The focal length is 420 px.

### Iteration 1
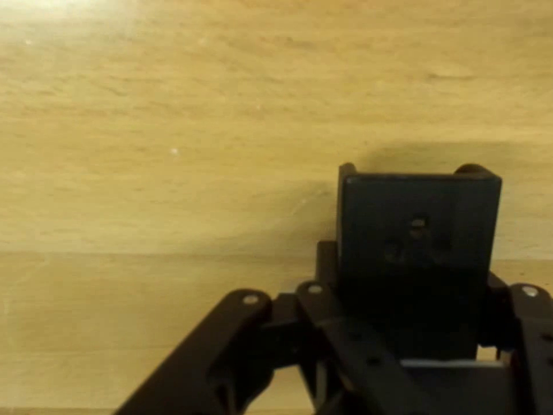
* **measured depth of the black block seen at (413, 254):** 4.7 in

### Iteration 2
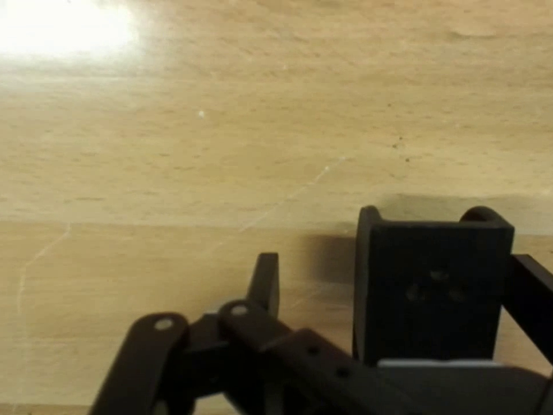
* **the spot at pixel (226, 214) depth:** 7.0 in
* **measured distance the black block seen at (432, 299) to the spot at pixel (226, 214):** 3.5 in
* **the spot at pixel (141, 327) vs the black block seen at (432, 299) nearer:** the spot at pixel (141, 327)
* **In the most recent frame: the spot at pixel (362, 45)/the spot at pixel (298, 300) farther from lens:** the spot at pixel (298, 300)
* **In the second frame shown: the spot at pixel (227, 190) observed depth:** 6.8 in
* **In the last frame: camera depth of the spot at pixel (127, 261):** 7.4 in
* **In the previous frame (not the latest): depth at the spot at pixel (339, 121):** 6.0 in
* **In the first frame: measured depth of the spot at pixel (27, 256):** 7.5 in
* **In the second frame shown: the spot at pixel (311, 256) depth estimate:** 7.1 in
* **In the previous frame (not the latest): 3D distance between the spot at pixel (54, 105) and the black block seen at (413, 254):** 5.3 in
